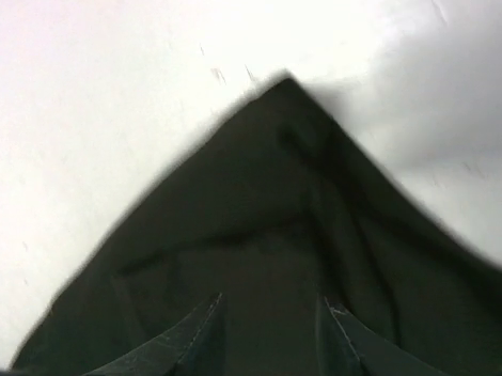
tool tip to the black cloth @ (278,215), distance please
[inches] 2.8 in.
